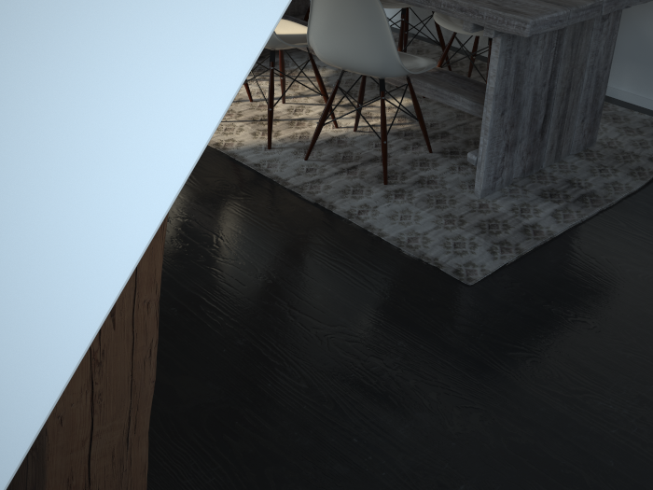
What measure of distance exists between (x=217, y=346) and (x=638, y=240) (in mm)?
1590

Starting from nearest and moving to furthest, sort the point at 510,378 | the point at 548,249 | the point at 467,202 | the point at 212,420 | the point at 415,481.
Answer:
1. the point at 415,481
2. the point at 212,420
3. the point at 510,378
4. the point at 548,249
5. the point at 467,202

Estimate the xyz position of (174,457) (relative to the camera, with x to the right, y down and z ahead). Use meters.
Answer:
(-0.36, 0.51, 2.01)

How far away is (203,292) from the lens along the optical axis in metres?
2.62

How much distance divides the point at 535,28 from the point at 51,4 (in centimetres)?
257

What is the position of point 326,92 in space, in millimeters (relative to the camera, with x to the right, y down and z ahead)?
(-1, -679, 3690)

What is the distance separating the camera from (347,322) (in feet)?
8.20

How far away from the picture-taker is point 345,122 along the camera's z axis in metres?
3.84

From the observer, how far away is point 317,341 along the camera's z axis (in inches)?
95.1

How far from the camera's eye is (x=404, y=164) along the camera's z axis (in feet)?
11.3

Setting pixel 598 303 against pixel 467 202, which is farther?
pixel 467 202

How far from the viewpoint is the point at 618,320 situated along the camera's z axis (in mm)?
2532

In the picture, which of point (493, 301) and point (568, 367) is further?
point (493, 301)

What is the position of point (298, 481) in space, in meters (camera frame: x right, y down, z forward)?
(-0.07, 0.55, 1.95)

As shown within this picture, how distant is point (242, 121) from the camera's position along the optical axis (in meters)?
3.82

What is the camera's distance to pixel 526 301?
261 centimetres

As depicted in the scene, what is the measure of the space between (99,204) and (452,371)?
6.89 feet

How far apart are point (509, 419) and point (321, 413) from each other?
49 centimetres

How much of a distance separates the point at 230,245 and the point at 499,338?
987 millimetres

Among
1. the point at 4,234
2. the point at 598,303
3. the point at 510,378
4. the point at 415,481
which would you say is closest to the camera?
the point at 4,234

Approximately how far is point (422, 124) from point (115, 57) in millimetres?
3285

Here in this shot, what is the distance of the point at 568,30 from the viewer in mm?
3157

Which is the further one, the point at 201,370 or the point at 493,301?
the point at 493,301
